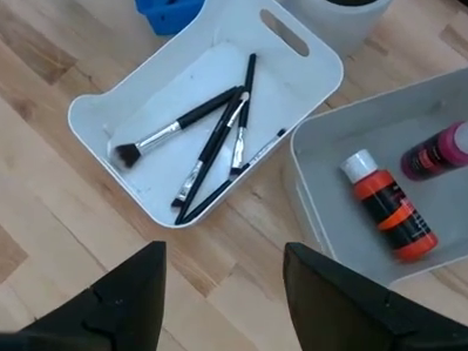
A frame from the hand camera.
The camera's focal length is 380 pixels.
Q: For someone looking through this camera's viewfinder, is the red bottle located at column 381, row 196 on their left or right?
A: right
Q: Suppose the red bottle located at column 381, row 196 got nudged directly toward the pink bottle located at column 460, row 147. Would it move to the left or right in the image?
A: right
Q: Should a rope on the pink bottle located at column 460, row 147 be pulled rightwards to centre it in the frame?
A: no
